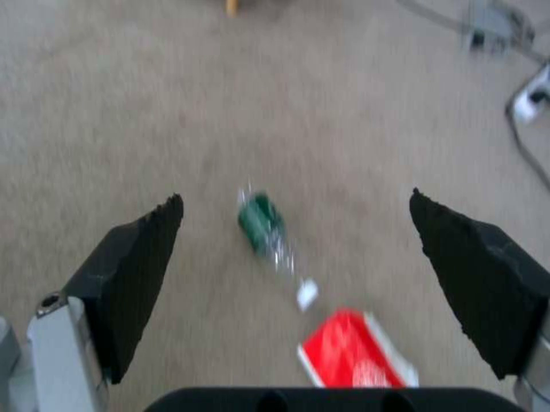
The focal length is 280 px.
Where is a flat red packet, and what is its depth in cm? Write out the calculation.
Location: (352, 357)
Opposite edges: (297, 348), (395, 348)
Size in pixels = 395 - 297 = 98 px
Actual size ≈ 12.5 cm
Distance = focal length × actual size / size in pixels = 280 × 12.5 / 98 = 35.7 cm
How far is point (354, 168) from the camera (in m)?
0.593
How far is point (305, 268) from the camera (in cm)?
46.1
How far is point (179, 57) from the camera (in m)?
0.730
